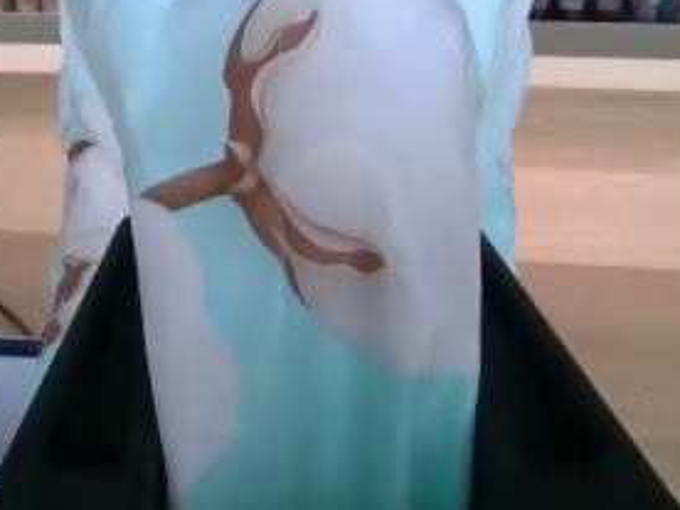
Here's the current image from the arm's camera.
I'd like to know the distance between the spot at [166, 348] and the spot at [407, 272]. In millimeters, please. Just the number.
25

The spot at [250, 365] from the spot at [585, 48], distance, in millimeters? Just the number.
483

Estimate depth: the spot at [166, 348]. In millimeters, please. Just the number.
80

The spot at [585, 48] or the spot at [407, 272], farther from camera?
spot at [585, 48]

